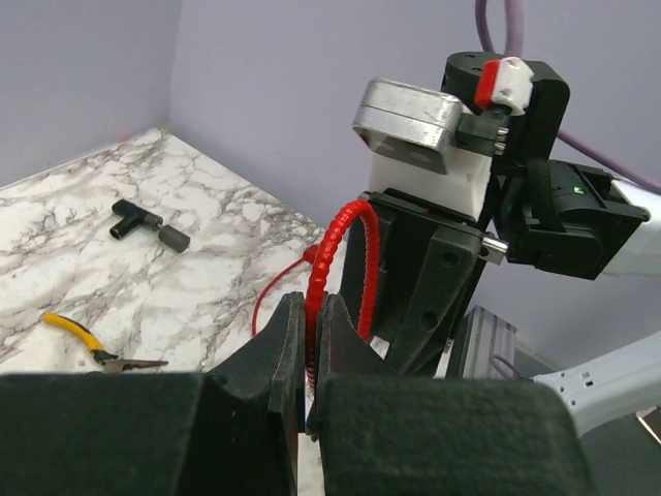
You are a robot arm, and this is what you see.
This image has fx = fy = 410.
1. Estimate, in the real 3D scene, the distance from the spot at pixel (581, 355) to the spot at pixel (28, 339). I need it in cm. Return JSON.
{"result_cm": 88.2}
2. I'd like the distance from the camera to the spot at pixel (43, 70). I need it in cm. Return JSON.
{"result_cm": 55.4}
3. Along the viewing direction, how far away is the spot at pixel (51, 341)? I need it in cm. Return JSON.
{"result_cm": 45.9}
